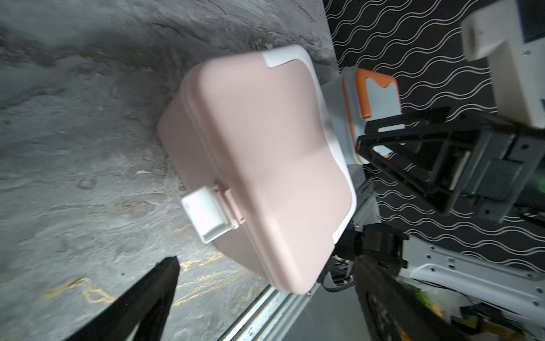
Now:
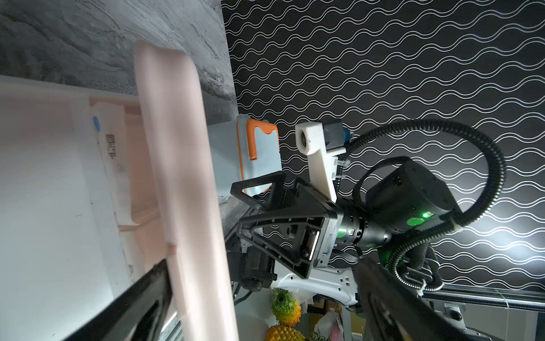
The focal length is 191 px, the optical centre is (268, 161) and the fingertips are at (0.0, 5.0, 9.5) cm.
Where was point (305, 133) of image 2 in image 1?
[472, 21]
